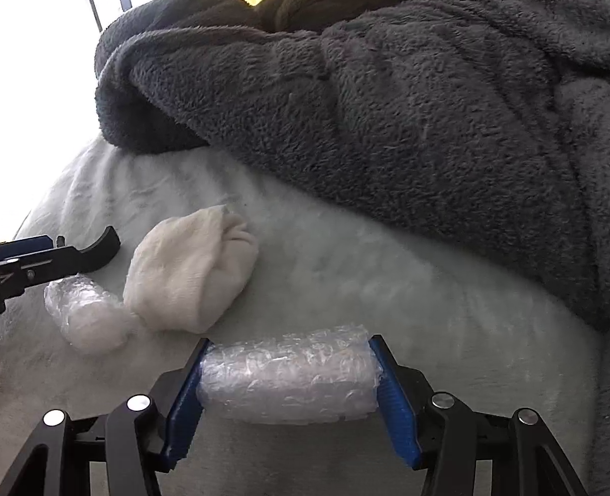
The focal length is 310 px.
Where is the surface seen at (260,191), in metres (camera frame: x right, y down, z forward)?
(-0.033, -0.042, 0.228)

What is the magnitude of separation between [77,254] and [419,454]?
0.652ft

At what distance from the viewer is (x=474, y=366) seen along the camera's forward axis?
121mm

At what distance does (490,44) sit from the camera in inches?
6.87

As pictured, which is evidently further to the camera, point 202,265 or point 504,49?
point 504,49

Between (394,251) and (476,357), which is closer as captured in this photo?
(476,357)

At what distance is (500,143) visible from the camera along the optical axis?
136 mm

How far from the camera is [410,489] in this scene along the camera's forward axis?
87 mm

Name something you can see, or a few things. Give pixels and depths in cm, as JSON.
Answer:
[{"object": "smaller bubble-wrap wad", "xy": [86, 319], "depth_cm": 12.3}, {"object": "balled white sock", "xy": [191, 274], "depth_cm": 12.7}, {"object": "pale fluffy bed cover", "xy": [392, 284], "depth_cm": 16.0}]

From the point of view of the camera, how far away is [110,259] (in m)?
0.184

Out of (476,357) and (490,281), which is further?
(490,281)

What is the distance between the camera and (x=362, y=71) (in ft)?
0.581

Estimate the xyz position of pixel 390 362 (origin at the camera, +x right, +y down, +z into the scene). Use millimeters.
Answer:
(28, 36, 92)

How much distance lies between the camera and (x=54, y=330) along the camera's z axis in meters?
0.141

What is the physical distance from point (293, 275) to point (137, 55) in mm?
230

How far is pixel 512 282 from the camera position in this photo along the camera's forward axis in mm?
153

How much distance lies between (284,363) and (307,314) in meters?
0.055

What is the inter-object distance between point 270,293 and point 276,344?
0.184 ft
